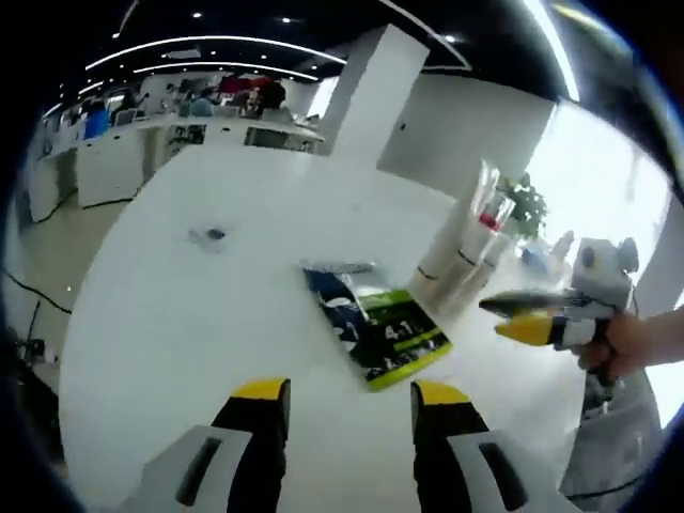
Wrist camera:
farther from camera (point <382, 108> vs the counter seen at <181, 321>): point <382, 108>
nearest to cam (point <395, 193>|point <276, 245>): point <276, 245>
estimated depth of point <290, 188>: 17.1 inches
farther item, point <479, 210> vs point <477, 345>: point <477, 345>
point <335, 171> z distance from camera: 27.2 inches
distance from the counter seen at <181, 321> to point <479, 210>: 12.0 inches
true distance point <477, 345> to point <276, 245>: 10.9 inches
